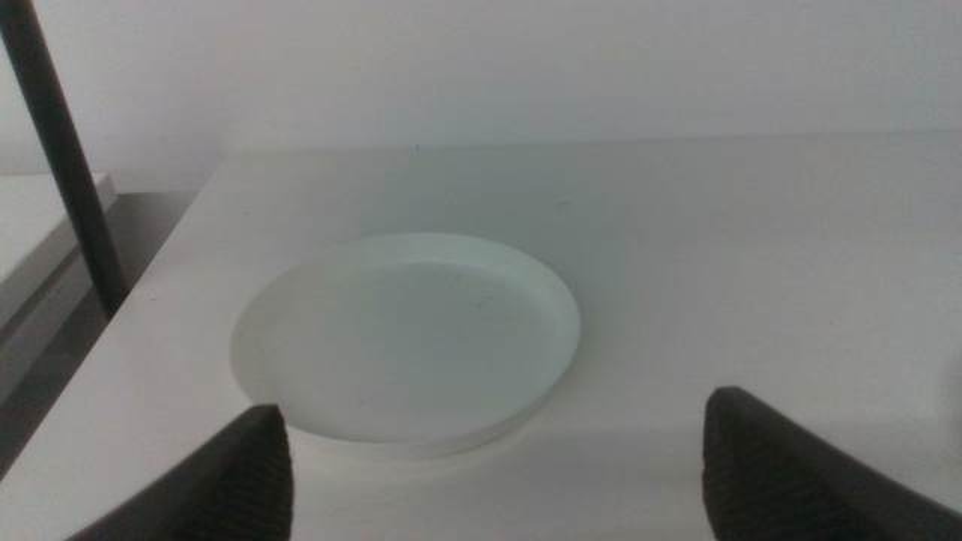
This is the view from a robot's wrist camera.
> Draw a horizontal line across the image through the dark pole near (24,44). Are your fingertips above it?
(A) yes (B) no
B
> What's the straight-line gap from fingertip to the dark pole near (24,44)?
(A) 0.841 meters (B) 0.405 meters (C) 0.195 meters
B
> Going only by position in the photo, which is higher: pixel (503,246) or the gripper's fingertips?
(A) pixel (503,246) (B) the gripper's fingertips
A
